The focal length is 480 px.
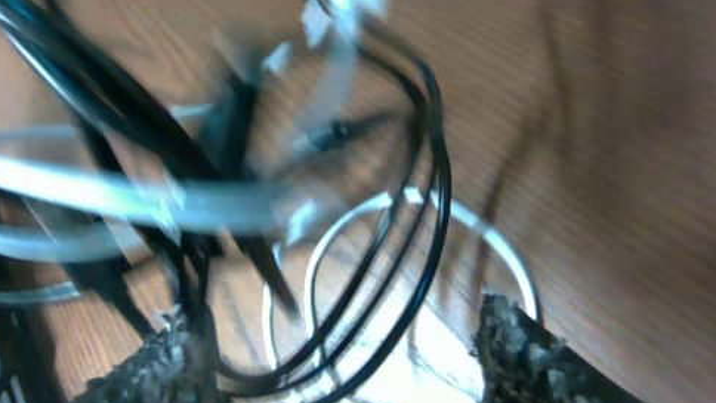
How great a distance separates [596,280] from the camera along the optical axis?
16.4cm

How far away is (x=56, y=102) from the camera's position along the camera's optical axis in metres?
0.364

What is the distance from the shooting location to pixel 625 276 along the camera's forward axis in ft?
0.527

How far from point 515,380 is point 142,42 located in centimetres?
32.3

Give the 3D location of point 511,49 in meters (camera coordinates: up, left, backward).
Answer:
(0.061, -0.061, -0.192)

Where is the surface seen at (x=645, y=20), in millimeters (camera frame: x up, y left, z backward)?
(64, -101, -170)

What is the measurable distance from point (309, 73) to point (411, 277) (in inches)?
4.54

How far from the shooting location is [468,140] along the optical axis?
0.194 metres

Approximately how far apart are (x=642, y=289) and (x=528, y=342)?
0.312ft

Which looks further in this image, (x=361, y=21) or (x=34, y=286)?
(x=34, y=286)

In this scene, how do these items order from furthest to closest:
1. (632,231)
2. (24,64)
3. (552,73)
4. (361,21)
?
1. (24,64)
2. (361,21)
3. (552,73)
4. (632,231)

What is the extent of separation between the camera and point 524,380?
8.5 cm

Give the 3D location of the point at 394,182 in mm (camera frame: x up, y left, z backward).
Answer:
(8, -15, -207)

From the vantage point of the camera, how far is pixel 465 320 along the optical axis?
0.183 m

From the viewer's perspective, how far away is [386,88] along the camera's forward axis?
0.712 ft

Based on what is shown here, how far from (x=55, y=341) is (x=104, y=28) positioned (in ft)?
0.742

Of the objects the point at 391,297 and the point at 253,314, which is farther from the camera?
the point at 253,314

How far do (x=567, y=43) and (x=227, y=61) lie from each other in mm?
182

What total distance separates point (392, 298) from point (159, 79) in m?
0.214

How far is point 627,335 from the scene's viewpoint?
0.158 meters

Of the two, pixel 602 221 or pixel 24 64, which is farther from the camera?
pixel 24 64

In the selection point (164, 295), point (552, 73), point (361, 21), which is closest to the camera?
point (552, 73)

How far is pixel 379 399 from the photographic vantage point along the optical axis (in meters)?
0.194
